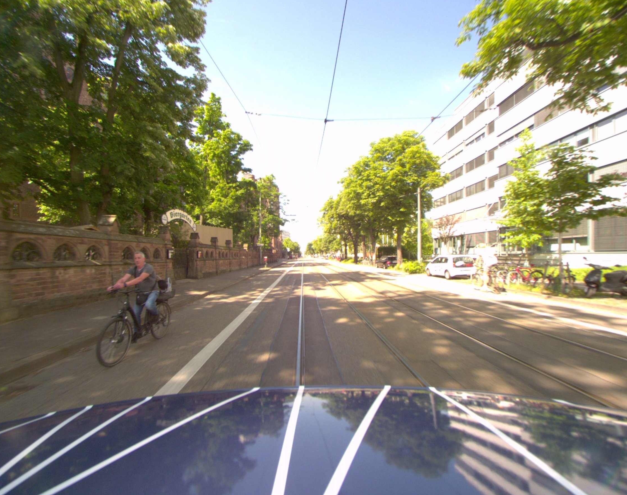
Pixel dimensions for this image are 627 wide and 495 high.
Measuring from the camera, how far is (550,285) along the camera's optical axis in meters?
10.1

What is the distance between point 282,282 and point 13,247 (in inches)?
446

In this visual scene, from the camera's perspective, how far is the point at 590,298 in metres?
8.13

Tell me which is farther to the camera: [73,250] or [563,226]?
[563,226]

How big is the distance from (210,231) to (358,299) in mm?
20895

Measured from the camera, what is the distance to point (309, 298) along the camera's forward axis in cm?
947

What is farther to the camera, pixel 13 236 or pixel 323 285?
pixel 323 285

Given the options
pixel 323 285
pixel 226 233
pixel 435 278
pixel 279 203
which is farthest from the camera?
pixel 279 203

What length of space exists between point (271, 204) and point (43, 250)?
41.4 m

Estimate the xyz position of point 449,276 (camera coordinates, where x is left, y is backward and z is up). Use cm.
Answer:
(-807, -1544, -174)

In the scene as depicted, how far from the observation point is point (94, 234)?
31.4ft

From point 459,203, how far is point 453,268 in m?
24.9

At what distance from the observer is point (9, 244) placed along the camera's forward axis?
217 inches

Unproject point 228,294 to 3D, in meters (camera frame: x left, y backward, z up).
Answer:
(3.80, -11.08, -2.12)

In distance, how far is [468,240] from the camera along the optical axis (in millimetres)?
34272

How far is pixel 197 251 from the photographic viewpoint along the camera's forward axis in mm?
15417

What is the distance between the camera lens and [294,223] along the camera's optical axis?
153 feet

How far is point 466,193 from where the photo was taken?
34837 mm

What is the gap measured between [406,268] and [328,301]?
1418 cm

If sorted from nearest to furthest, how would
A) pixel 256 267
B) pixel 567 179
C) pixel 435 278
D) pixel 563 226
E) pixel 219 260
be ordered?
pixel 567 179 < pixel 563 226 < pixel 435 278 < pixel 219 260 < pixel 256 267

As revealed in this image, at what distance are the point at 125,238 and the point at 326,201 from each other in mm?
33655

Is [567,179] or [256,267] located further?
[256,267]

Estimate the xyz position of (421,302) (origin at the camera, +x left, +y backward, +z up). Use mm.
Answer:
(-3666, -8771, -1877)
